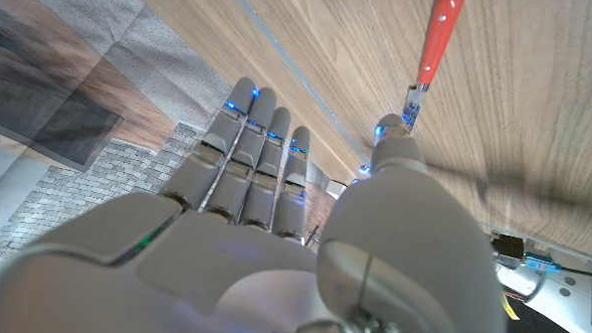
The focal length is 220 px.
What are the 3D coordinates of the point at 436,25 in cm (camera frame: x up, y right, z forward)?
(10.1, 10.9, 17.5)

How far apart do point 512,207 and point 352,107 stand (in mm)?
298

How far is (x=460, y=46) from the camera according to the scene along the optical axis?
0.626 ft

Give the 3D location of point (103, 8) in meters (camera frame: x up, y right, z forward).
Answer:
(0.264, -0.348, 0.403)

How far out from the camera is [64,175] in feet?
1.332

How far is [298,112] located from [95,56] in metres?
0.394

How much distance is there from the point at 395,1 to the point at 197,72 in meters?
0.465

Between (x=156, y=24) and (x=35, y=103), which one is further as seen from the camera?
(x=156, y=24)

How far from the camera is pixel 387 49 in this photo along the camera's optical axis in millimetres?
231

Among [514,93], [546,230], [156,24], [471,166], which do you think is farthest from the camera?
[156,24]

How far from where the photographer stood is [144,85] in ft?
1.510

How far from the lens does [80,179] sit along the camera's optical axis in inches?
16.69

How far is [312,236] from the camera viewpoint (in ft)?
3.087

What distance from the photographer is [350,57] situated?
26.6cm

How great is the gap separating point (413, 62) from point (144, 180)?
555mm

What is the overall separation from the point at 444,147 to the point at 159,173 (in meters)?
0.573

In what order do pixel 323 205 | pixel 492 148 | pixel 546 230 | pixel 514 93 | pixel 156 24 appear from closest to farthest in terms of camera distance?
1. pixel 514 93
2. pixel 492 148
3. pixel 546 230
4. pixel 156 24
5. pixel 323 205

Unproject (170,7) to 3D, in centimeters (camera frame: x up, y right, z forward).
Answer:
(25.2, -21.5, 38.3)

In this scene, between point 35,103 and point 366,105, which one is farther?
point 35,103

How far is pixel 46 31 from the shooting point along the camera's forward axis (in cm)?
36.7

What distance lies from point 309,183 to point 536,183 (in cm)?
61.9

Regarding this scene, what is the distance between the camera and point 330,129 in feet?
1.530

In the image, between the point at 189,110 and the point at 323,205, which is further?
the point at 323,205
